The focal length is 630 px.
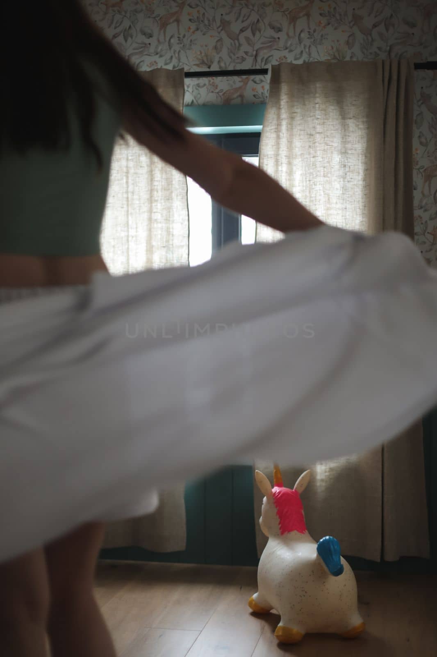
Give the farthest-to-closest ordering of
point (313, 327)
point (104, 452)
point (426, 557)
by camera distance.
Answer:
point (426, 557) → point (313, 327) → point (104, 452)

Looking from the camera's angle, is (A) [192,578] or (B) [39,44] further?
(A) [192,578]

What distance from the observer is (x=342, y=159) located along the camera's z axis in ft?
8.88

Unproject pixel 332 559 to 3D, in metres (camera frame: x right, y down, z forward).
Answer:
(0.35, 0.71, 1.93)

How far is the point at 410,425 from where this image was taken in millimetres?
733

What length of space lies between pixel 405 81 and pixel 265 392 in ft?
7.84

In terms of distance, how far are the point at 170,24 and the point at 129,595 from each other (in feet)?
8.25

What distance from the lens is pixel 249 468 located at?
279 centimetres

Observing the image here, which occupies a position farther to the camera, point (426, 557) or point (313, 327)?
point (426, 557)

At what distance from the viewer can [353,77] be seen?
8.86 feet

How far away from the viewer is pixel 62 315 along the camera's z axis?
2.18ft

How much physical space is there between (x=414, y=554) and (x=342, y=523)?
33 cm

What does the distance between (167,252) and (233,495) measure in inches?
44.4

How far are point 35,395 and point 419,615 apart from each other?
81.3 inches

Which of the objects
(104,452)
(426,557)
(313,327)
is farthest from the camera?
(426,557)

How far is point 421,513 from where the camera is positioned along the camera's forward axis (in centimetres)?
261

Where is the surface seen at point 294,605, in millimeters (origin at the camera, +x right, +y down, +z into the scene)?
(240, 874, 1984)

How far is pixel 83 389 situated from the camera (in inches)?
24.5

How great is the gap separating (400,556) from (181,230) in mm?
1682

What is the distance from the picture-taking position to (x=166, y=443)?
2.05 feet

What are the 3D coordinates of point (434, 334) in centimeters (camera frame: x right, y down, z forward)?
(25, 1, 73)

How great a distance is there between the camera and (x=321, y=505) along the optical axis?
264 cm

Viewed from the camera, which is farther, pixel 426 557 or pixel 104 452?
pixel 426 557
